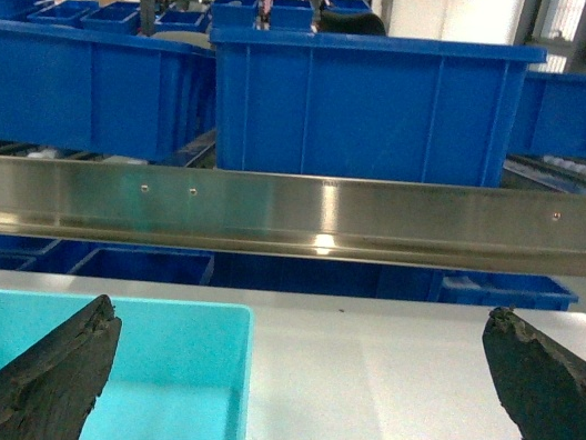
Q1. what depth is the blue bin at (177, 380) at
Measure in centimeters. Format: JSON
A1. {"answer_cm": 43.4}

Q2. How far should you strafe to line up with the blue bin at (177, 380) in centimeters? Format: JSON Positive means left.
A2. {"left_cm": 9.5}

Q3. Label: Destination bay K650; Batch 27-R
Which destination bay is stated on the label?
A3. The destination bay stated on the label is K650.

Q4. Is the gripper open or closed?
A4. The gripper is open, as its two dark fingers are far apart.

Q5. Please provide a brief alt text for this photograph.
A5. Blue containers stand above a horizontal metal beam, with teal and white surfaces in the foreground.

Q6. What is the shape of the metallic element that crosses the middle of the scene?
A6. It is a long, straight, horizontal bar.

